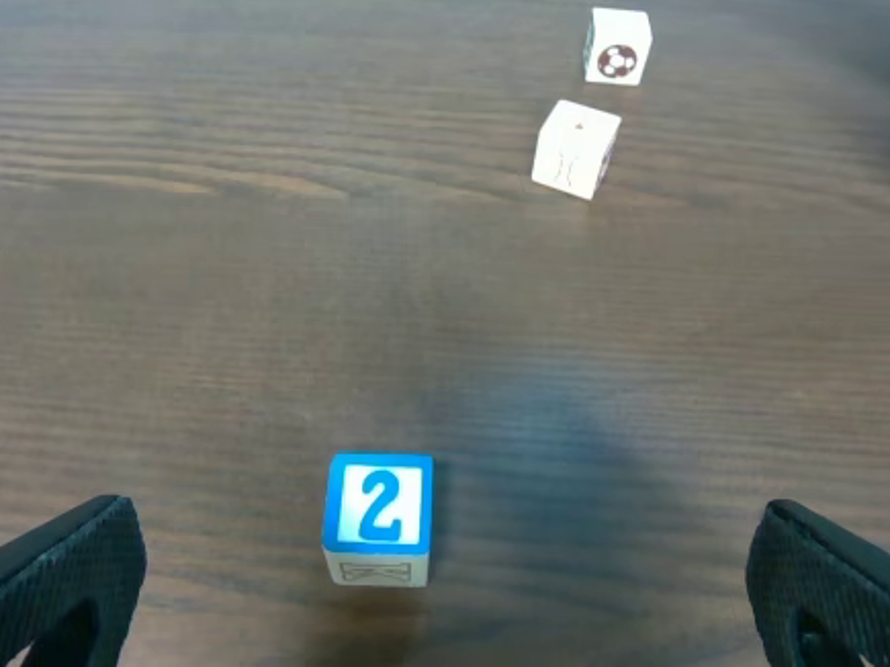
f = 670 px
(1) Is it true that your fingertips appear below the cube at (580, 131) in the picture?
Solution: Yes.
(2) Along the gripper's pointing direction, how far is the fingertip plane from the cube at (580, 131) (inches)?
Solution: 9.0 in.
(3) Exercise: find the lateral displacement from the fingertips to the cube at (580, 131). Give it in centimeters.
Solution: Right by 6.3 cm.
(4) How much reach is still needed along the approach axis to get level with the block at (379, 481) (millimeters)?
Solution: 77 mm.
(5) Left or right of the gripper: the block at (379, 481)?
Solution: Left.
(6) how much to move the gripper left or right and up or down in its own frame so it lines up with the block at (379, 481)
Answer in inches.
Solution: Left by 0.7 in / down by 2.3 in.
